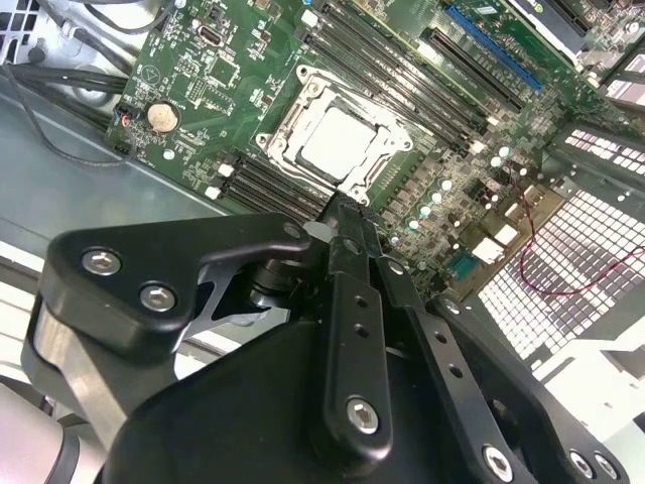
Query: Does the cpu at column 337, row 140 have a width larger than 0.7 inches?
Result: yes
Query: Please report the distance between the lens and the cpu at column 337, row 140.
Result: Close to 11.6 inches.
